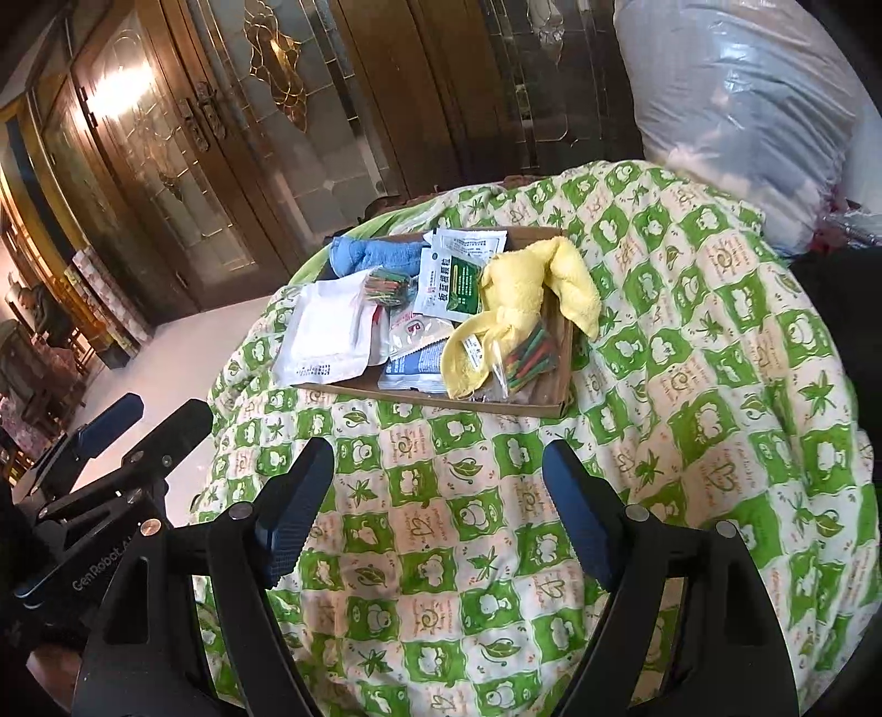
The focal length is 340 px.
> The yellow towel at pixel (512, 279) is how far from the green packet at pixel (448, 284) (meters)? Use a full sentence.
Going straight from the green packet at pixel (448, 284) to the yellow towel at pixel (512, 279) covers 0.065 m.
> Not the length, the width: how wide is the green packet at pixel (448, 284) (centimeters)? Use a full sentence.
The breadth of the green packet at pixel (448, 284) is about 6.0 cm.
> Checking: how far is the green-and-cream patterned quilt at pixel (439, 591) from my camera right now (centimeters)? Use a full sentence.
In camera coordinates, the green-and-cream patterned quilt at pixel (439, 591) has a depth of 21.1 cm.
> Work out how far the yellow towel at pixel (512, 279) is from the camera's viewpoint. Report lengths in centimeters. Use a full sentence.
The z-distance from the camera to the yellow towel at pixel (512, 279) is 28.3 cm.
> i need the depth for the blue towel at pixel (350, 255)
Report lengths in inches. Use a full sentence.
From the lens, the blue towel at pixel (350, 255) is about 14.8 in away.
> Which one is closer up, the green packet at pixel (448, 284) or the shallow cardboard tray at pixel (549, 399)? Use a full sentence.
When the green packet at pixel (448, 284) and the shallow cardboard tray at pixel (549, 399) are compared by distance to the camera, the closer is the shallow cardboard tray.
